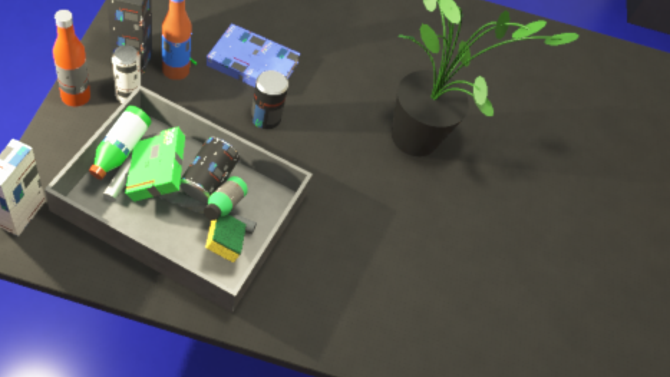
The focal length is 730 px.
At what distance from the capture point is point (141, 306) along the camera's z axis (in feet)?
4.21

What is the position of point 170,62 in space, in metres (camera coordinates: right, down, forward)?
(-0.354, -0.270, 1.532)

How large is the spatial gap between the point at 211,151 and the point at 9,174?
36.1 centimetres

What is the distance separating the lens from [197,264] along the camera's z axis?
1.34 m

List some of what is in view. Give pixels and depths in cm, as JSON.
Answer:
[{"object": "bottle", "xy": [177, 36], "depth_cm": 146.7}, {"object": "box", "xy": [157, 165], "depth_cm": 134.8}, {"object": "can", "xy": [125, 70], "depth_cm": 142.2}]

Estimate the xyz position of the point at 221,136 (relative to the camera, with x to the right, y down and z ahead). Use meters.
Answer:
(-0.228, -0.103, 1.447)

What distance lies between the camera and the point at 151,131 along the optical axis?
148.7cm

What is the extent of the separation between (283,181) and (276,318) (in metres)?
0.29

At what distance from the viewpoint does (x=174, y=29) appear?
1.46 meters

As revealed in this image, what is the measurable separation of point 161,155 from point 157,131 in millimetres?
147

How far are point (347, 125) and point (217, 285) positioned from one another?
0.52 m

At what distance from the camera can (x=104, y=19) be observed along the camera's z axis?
1.63 meters

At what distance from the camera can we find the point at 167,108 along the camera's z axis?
4.783ft

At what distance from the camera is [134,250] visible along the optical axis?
1302 mm

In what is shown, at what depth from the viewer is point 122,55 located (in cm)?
141.3
